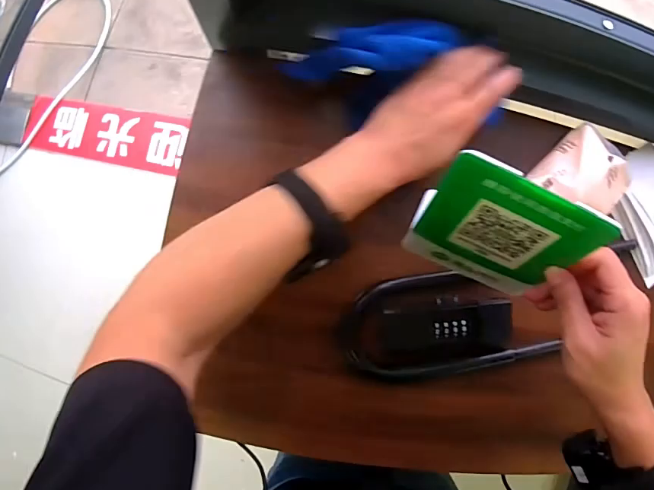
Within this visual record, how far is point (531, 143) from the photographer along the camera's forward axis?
44.8 cm

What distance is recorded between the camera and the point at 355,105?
47.4cm

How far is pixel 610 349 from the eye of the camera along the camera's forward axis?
0.867 feet

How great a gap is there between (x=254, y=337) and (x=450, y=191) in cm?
23.5

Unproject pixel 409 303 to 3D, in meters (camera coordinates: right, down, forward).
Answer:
(0.076, 0.055, 0.429)

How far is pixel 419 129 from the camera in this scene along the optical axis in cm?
38.1

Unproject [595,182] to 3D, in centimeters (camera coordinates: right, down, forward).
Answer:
(25.2, -5.7, 38.7)

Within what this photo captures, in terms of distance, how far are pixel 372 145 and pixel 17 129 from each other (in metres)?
1.45

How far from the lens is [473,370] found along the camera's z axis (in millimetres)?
435

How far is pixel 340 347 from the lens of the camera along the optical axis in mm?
437

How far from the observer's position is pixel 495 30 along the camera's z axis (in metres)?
0.41

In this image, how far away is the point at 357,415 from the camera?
43.7 cm

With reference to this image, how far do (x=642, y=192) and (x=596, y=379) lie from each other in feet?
0.91

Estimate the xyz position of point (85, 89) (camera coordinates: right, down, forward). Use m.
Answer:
(-0.851, -0.517, 1.407)

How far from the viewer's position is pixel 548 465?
1.456ft
